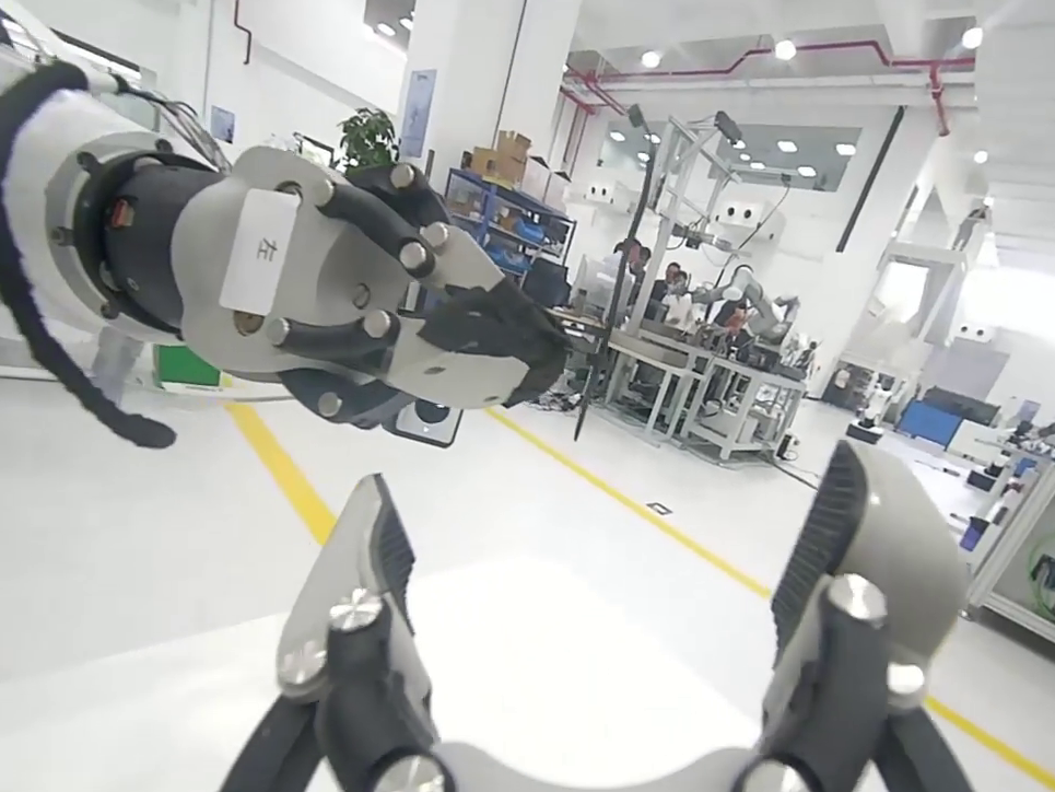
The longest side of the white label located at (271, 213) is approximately 38 mm.
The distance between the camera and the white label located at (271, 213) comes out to 149 mm.
